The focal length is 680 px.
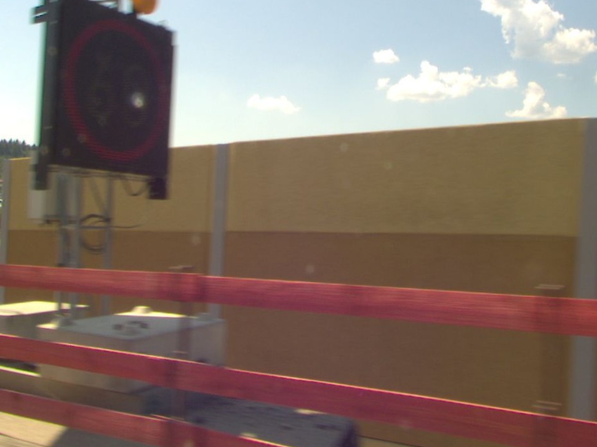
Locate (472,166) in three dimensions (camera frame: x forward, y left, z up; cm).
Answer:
(794, -203, 65)

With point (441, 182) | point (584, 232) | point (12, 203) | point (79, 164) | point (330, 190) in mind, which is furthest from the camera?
point (12, 203)

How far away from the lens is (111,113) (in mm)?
5640

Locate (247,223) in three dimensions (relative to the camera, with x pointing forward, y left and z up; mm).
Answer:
(9602, 736, 8)

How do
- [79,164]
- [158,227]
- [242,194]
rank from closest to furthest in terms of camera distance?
[79,164], [242,194], [158,227]

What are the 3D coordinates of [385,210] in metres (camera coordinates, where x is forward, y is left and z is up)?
(8.51, -1.08, 0.17)

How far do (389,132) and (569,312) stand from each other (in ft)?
9.55

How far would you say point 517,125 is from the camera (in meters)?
7.65

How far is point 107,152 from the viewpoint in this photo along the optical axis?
569cm

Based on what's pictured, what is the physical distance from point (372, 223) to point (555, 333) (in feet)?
8.10

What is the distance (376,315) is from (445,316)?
35.4 inches

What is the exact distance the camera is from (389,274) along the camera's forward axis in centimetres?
844

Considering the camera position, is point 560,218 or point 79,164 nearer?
point 79,164

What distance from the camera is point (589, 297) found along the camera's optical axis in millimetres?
7290

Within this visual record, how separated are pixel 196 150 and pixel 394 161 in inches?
125

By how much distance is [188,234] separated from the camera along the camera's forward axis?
1014 centimetres

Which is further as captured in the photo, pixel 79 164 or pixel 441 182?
pixel 441 182

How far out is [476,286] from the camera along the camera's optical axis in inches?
310

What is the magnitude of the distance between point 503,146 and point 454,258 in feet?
4.51

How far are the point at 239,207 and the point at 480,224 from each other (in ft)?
11.4

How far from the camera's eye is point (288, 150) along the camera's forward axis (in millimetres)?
9264

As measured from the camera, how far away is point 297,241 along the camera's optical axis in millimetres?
9162

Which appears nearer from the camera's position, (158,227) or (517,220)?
(517,220)
